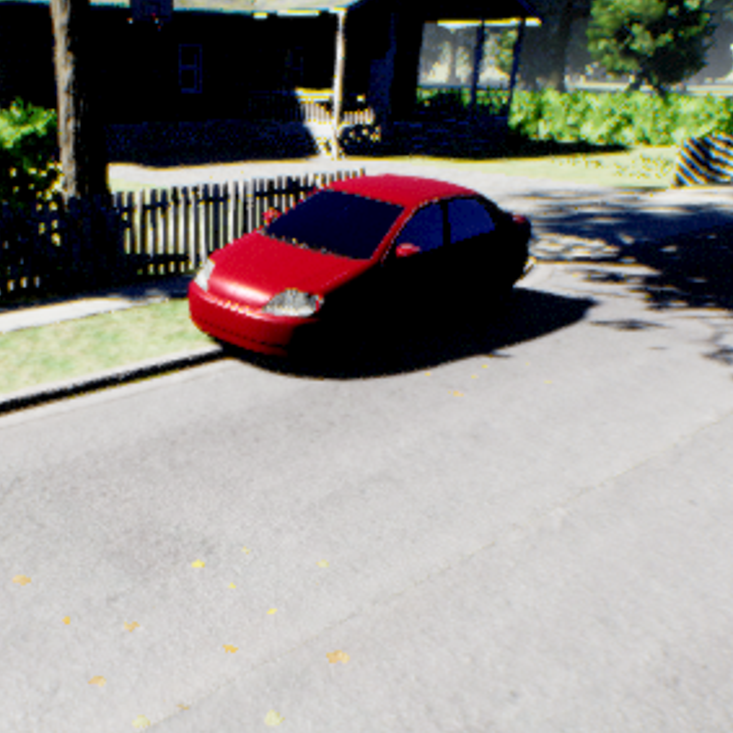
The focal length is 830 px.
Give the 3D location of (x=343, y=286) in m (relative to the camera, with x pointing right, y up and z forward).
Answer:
(-0.30, 0.77, 8.92)

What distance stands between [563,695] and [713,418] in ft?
15.8

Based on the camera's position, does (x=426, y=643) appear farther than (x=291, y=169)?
No

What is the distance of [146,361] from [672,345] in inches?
245

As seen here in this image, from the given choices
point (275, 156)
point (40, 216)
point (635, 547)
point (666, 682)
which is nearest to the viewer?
point (666, 682)

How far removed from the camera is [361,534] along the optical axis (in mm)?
5769

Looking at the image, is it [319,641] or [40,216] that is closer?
[319,641]

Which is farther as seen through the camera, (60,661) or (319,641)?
(319,641)

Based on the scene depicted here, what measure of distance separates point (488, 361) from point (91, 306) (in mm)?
5068

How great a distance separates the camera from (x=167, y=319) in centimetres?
1031

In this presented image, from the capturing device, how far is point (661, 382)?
9411 millimetres

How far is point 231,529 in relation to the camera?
5680mm

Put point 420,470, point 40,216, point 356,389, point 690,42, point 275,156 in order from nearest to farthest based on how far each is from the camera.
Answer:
1. point 420,470
2. point 356,389
3. point 40,216
4. point 275,156
5. point 690,42

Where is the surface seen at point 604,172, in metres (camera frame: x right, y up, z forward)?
(7.20, 5.77, 29.21)

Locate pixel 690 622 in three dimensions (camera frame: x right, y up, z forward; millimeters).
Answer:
(1897, -1558, 5099)

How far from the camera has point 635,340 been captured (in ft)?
35.7

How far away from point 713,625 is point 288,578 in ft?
8.31

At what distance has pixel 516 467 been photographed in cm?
706

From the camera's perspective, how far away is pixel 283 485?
21.0 feet

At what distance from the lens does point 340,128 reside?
30.5 metres

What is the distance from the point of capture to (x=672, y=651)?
480 centimetres

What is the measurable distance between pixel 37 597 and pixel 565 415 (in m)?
5.34

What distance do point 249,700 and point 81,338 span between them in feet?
20.9
